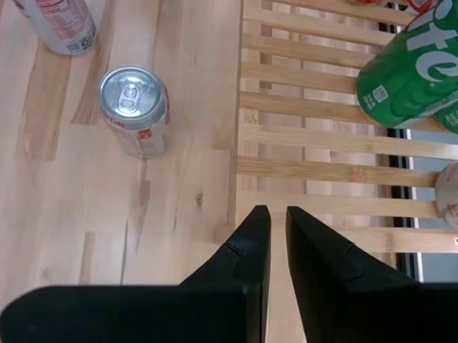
I'm about to grab the can seen at x=133, y=93. How wide is it?
1. 551 mm
2. 257 mm
3. 120 mm
4. 56 mm
4. 56 mm
Where along the depth axis is the can seen at x=133, y=93, counting from the camera?
1. 277 mm
2. 71 mm
3. 140 mm
4. 36 mm
1. 277 mm
Between the can seen at x=133, y=93 and the silver canned beverage seen at x=60, y=18, what's the distance?
1. 139 mm
2. 302 mm
1. 139 mm
